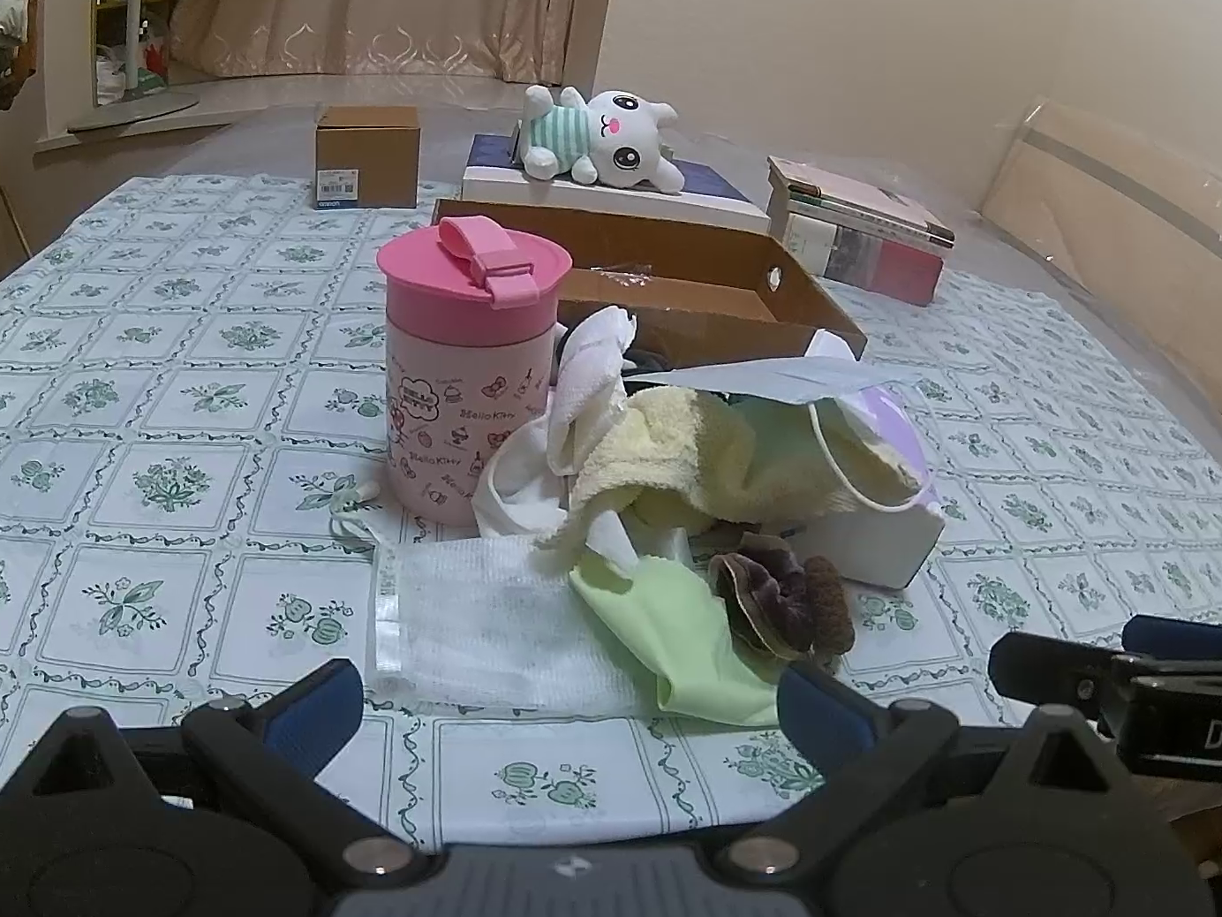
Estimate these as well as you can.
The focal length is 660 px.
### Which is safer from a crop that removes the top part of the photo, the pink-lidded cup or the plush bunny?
The pink-lidded cup

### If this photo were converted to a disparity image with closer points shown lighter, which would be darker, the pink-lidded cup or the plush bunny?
The plush bunny

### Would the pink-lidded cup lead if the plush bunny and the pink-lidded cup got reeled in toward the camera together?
Yes

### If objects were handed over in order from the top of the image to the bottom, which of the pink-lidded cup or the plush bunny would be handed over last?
The pink-lidded cup

